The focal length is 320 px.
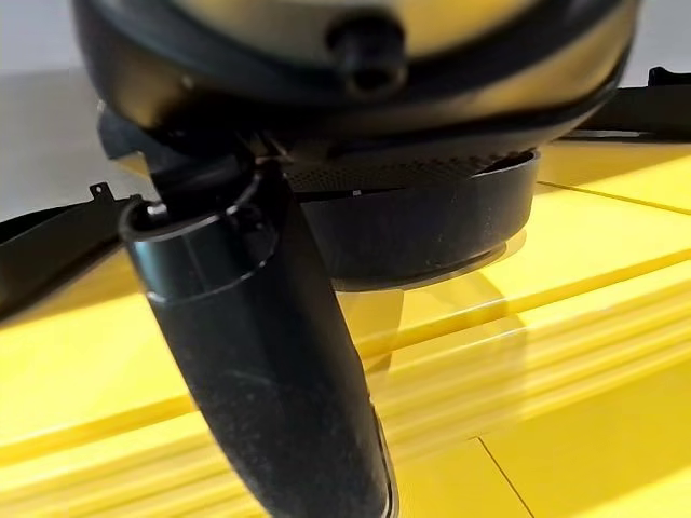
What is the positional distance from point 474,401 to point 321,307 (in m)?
0.09

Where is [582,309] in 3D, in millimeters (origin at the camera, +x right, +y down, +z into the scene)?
(87, 15, 119)

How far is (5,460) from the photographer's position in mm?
110

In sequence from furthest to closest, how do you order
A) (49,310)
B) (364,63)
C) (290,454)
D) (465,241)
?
(49,310) → (465,241) → (290,454) → (364,63)

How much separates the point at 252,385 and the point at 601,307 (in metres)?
0.13

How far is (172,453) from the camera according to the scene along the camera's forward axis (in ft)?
0.37

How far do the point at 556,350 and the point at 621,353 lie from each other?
0.04 metres

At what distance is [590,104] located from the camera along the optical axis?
5.9 cm

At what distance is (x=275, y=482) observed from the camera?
72 millimetres

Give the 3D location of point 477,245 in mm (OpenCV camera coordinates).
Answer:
(47, -8, 117)

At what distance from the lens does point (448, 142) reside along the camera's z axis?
6.0cm

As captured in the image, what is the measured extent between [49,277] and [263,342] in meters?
0.25

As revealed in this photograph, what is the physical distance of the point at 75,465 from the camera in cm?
10.7

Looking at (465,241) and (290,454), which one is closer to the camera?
(290,454)

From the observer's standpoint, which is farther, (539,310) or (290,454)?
(539,310)

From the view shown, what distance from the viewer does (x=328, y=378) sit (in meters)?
0.07

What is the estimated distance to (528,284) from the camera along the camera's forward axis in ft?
0.41

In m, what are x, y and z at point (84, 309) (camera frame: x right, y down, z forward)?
(-0.150, 0.024, 0.189)

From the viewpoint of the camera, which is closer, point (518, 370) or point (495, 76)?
point (495, 76)

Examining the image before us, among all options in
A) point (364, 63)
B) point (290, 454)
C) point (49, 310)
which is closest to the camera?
point (364, 63)

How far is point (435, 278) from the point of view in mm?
125

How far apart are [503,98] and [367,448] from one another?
0.258 ft
